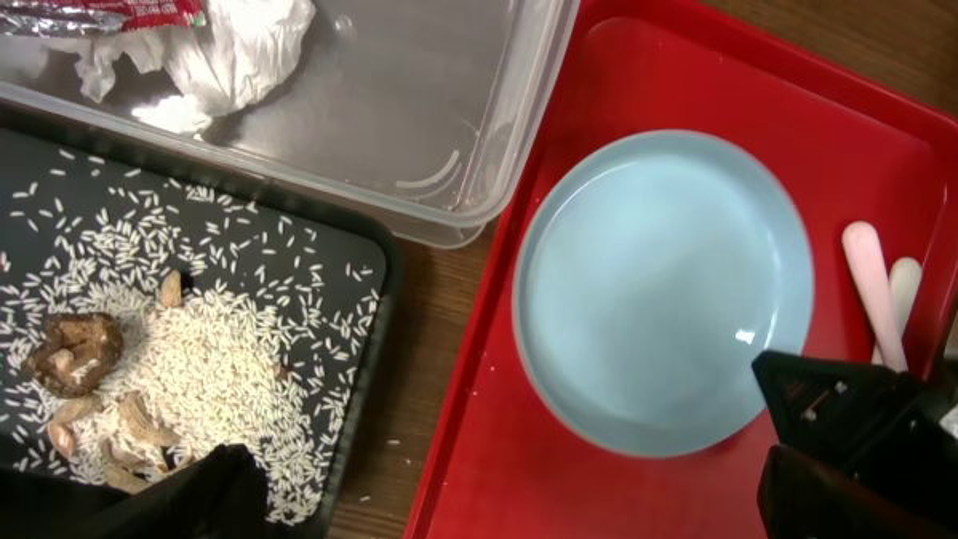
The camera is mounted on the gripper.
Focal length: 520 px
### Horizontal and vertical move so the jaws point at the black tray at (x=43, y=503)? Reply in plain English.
The move is 23 cm to the left and 14 cm down.

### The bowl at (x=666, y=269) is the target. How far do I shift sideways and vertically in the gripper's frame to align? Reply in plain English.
The sideways and vertical offset from the gripper's axis to the bowl at (x=666, y=269) is 9 cm to the right and 5 cm down.

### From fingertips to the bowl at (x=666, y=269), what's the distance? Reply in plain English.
24 cm, roughly.

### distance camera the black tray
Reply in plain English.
Estimated at 26 cm.

